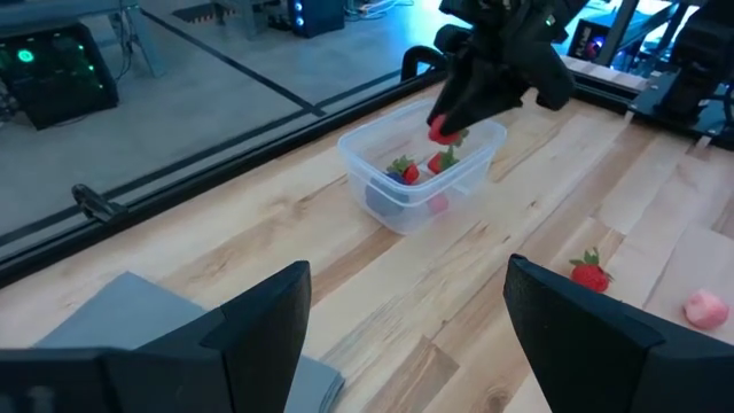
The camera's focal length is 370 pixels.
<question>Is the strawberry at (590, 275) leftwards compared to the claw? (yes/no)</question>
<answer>no</answer>
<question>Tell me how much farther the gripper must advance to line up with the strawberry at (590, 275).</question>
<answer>21.1 centimetres</answer>
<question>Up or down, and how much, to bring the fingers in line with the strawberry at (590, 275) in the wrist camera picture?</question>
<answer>down 12.2 centimetres</answer>
